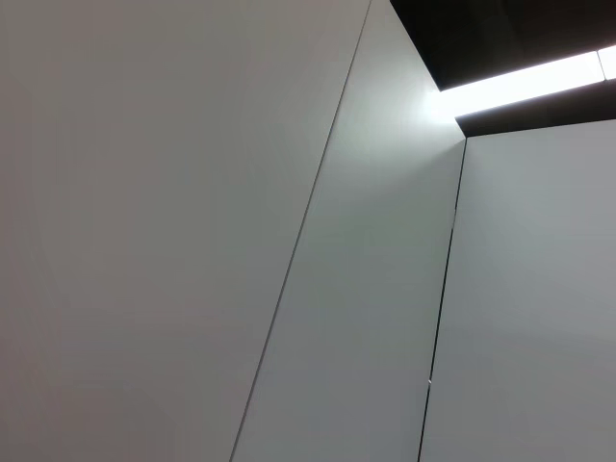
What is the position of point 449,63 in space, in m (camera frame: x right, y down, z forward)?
(0.677, -0.780, 2.696)

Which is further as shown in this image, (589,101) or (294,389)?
(589,101)

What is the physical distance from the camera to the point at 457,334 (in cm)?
95.9

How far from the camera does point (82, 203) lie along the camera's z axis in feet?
1.48

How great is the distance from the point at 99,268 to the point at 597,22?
224.9 centimetres

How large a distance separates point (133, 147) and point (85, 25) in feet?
0.33

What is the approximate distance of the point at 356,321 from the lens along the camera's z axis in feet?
2.51

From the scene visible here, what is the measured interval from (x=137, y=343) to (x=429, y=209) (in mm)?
616

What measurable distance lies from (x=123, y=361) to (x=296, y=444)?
0.26 metres

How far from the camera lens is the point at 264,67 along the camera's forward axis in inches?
24.94

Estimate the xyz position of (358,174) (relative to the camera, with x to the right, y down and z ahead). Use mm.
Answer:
(77, -79, 788)

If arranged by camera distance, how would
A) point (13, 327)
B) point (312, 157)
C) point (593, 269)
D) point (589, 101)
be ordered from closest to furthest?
1. point (13, 327)
2. point (312, 157)
3. point (593, 269)
4. point (589, 101)

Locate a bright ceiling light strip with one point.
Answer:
(529, 83)

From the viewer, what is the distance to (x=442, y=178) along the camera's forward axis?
1024 mm

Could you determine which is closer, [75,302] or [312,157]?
[75,302]

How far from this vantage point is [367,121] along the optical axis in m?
0.81

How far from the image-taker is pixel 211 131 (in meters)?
0.56

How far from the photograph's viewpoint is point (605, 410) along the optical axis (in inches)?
30.60
